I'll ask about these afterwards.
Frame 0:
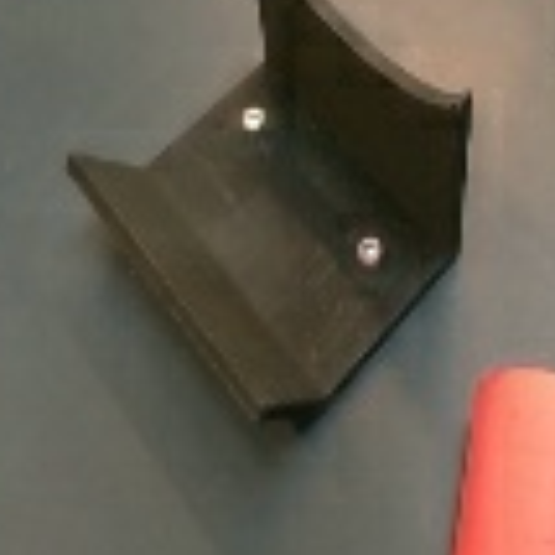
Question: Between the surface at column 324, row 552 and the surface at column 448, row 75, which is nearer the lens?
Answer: The surface at column 324, row 552

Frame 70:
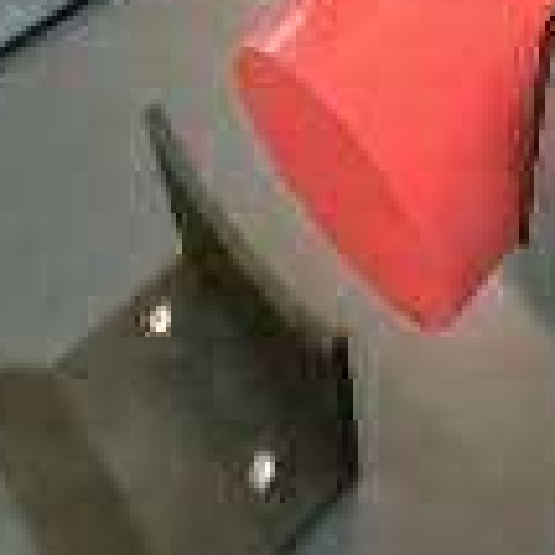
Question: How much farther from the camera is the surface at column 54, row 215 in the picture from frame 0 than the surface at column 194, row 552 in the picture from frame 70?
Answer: 5.3 centimeters

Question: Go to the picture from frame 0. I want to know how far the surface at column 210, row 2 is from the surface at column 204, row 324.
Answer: Around 16.8 centimeters

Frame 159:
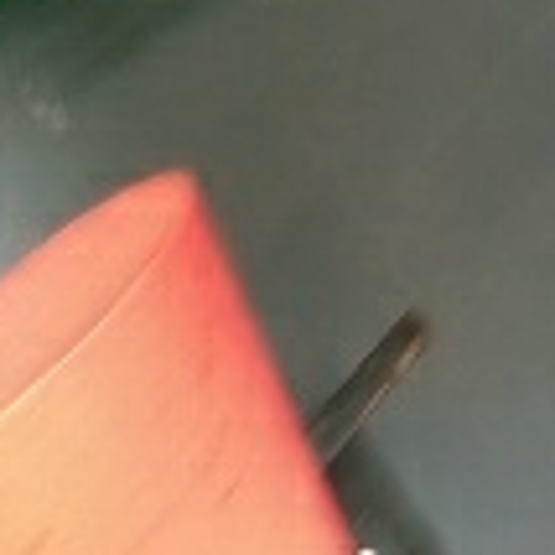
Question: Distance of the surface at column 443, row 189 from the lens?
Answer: Around 25.4 centimeters

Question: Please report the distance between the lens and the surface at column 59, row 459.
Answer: Around 10.6 centimeters

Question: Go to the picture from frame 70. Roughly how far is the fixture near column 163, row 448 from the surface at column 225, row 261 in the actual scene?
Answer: Around 6.3 centimeters

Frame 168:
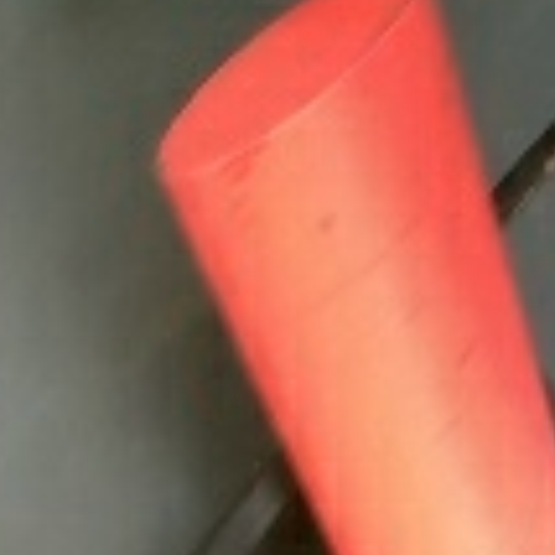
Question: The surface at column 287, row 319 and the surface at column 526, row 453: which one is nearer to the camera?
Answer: The surface at column 287, row 319

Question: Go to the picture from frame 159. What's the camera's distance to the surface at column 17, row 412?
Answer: Around 10.3 centimeters

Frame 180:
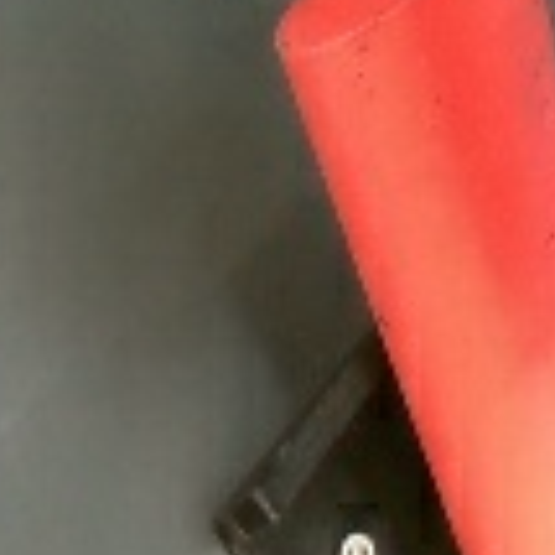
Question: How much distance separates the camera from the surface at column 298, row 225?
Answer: Around 24.2 centimeters

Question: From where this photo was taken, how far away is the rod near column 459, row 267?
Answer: Around 14.2 centimeters

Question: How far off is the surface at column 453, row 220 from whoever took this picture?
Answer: Around 13.8 centimeters

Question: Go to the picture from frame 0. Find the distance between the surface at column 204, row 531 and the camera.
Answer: Around 30.3 centimeters

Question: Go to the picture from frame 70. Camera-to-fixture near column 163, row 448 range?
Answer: Around 34.3 centimeters

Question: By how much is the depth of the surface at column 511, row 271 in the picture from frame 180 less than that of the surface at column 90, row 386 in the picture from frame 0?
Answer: 19.1 centimeters

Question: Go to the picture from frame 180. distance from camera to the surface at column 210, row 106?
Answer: Around 24.4 centimeters

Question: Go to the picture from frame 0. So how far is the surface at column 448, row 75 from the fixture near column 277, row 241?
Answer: Around 10.8 centimeters

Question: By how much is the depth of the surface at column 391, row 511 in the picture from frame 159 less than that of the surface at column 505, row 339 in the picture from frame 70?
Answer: 12.5 centimeters

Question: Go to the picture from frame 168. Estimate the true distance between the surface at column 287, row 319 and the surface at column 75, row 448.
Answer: Around 10.9 centimeters

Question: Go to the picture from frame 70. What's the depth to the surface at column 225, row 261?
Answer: Around 33.5 centimeters

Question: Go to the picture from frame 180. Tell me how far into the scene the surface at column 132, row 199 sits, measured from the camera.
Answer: Around 23.4 centimeters

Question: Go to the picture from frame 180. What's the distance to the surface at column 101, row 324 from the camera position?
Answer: Around 22.6 centimeters

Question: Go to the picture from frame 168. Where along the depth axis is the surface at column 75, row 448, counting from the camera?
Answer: Around 21.9 centimeters

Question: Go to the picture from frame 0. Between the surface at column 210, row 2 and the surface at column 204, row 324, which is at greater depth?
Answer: The surface at column 210, row 2

